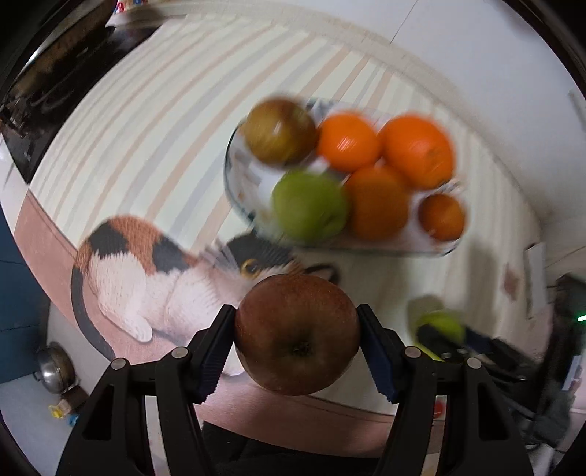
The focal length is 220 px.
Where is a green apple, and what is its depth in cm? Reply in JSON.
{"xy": [310, 205], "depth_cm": 15.0}
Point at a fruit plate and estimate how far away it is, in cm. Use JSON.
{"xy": [251, 181], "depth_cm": 19.3}
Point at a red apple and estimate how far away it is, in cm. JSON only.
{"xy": [297, 329], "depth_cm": 8.3}
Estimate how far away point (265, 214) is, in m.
0.19
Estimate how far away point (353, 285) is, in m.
0.21
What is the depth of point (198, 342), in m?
0.08
